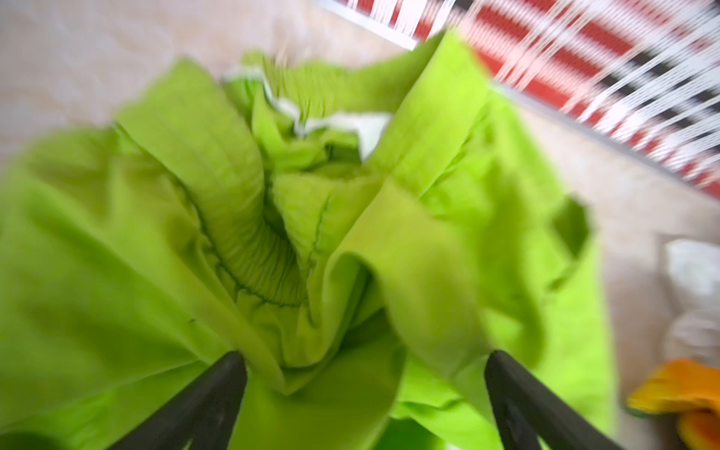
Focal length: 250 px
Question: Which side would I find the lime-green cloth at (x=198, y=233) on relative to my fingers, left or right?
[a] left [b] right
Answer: [a]

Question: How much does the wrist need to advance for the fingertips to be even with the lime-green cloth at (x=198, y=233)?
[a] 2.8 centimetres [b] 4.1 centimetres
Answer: [b]

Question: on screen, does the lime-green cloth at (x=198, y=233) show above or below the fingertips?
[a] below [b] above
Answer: [b]

